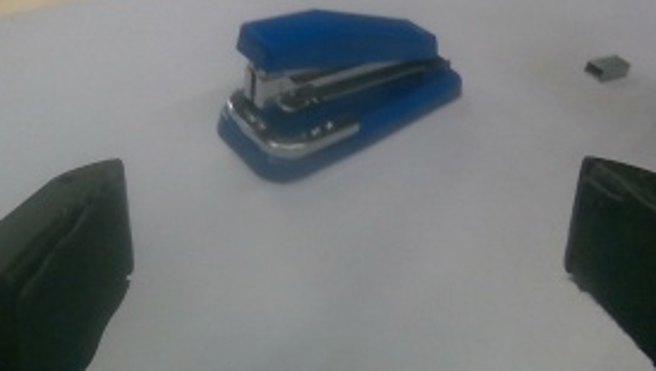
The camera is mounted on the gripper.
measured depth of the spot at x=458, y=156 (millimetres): 258
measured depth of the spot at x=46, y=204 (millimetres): 73
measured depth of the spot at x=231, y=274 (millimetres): 194
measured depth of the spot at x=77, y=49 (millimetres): 292
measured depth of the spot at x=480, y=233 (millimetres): 222
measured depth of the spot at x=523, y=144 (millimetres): 269
